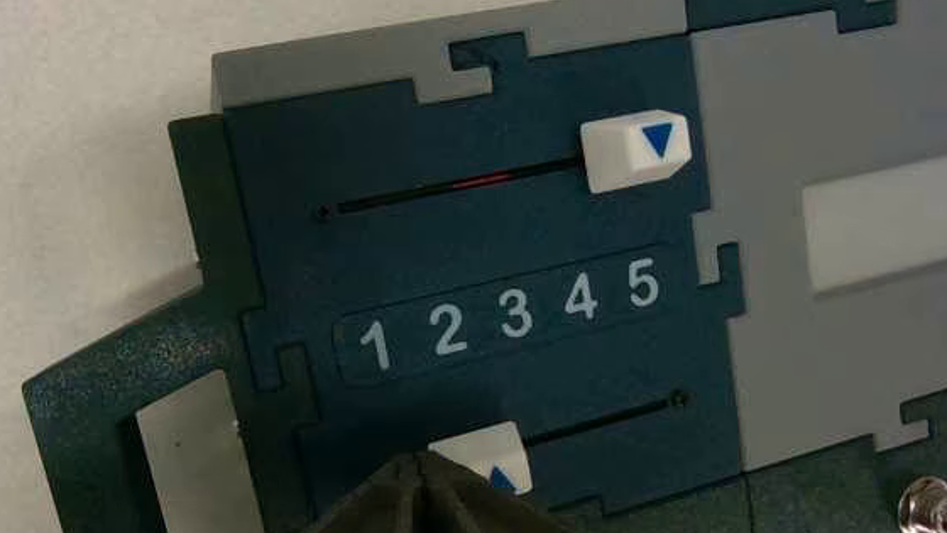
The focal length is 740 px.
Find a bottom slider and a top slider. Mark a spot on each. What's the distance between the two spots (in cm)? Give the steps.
Bottom slider: at (482, 449), depth ≈ 14.7 cm
Top slider: at (633, 149), depth ≈ 13.7 cm
Difference in the image plane ≈ 6.3 cm
Depth difference = 14.7 − 13.7 = 1.0 cm
Straight-line distance = √(difference in the image plane² + depth difference²) = √(6.3² + 1.0²) = 6.4 cm
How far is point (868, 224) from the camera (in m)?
0.17
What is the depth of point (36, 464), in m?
0.22
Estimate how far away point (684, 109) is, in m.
0.15
